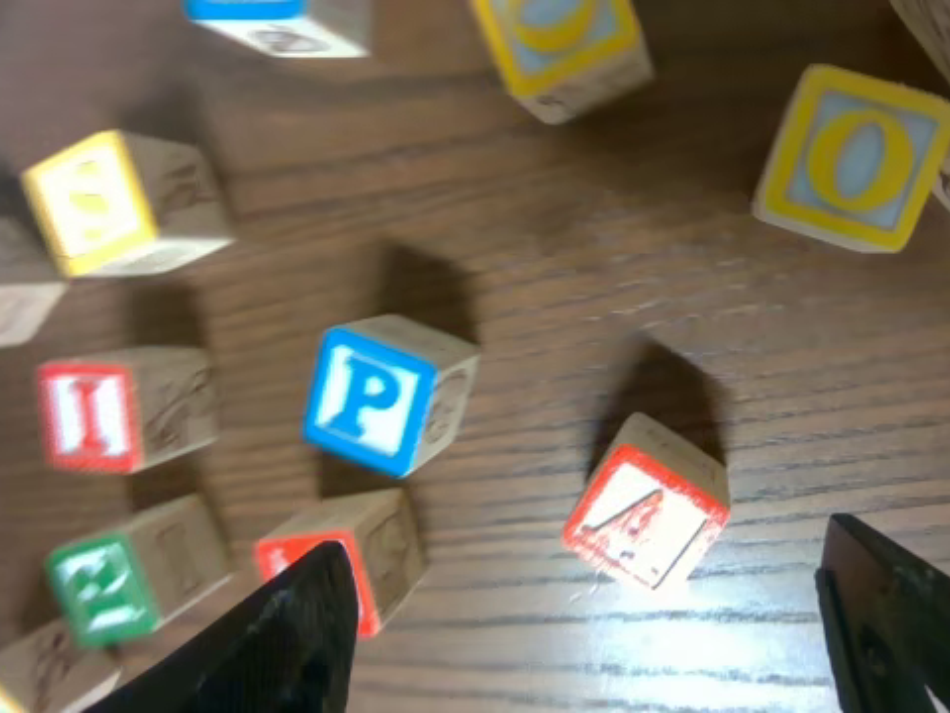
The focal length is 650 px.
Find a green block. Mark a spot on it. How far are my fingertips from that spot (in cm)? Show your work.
Where the fingertips would meet: pixel (568, 589), depth ~ 9.5 cm
Green block: pixel (97, 581), depth ~ 18.2 cm
Ahead = object depth - fingertip depth = 18.2 - 9.5 = 8.7 cm
Right of the fingertips ~ -13.5 cm
Down from the fingertips ~ 3.0 cm
Distance = sqrt(ahead**2 + right**2 + down**2) = sqrt(8.7**2 + (-13.5)**2 + 3.0**2) = 16.3 cm
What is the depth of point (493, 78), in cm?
16.9
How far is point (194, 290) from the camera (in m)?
0.197
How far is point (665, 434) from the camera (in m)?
0.165
